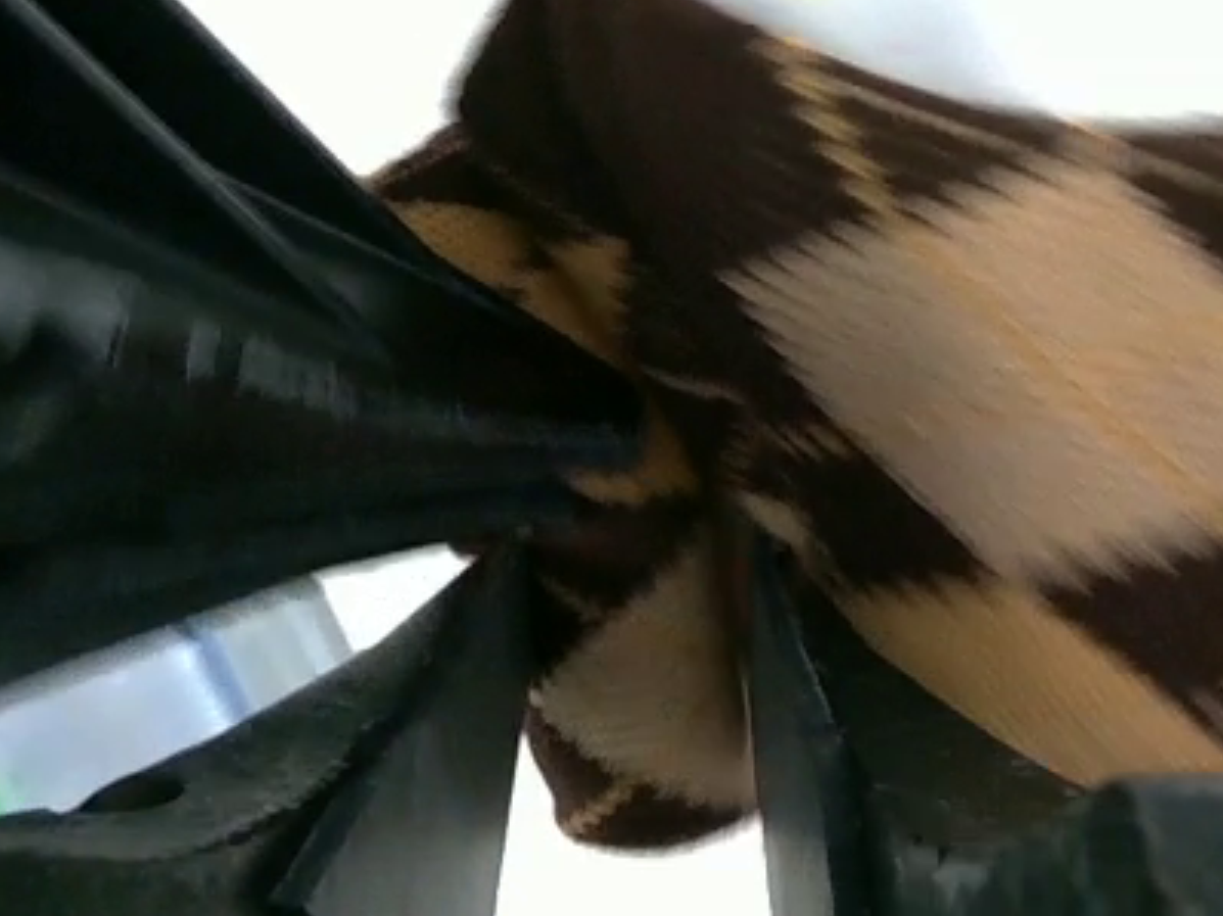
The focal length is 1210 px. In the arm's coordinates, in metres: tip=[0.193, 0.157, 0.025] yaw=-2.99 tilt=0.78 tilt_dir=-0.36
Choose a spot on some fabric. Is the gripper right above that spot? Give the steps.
Fabric: pixel (1203, 445)
Where the gripper would land: (638, 572)
Gap right in the image ~ 0.059 m
Gap up in the image ~ 0.037 m
Image right, in the arm's axes = (cos(yaw), sin(yaw)) = (cos(-2.99), sin(-2.99)) = (-0.989, -0.151)
Image up, in the arm's axes = (-sin(yaw), cos(yaw)) = (0.151, -0.989)
Move = gap right * image right + gap up * image up = 0.059 * (-0.989, -0.151) + 0.037 * (0.151, -0.989) = (-0.053, -0.046) m
New position = tip + move = (0.193, 0.157) + (-0.053, -0.046) = (0.140, 0.111) m
Length of the move = sqrt((-0.053)**2 + (-0.046)**2) = 0.070 m
Lined up (within 0.02 m)? 0.070 >= 0.02, so no
